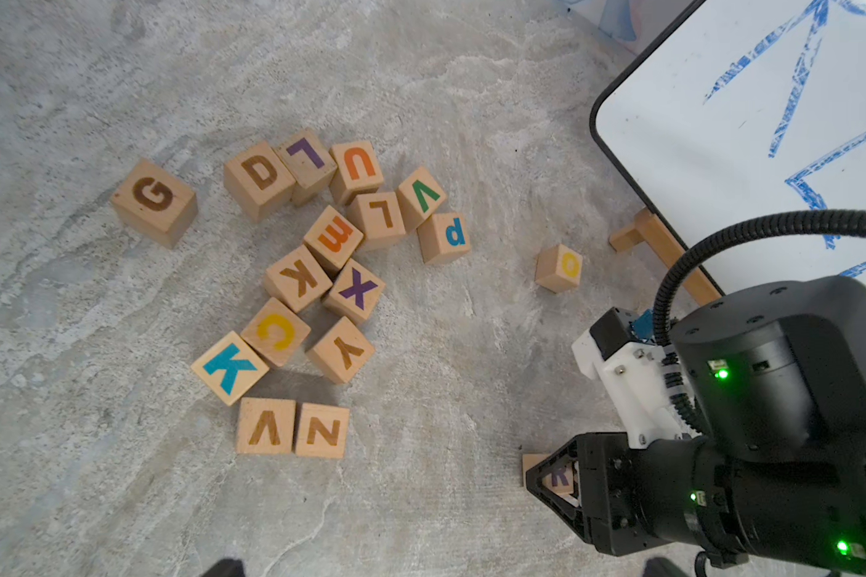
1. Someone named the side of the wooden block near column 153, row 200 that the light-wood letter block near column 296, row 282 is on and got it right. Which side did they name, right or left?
Right
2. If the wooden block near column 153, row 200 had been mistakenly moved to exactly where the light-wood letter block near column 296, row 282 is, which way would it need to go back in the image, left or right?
Left
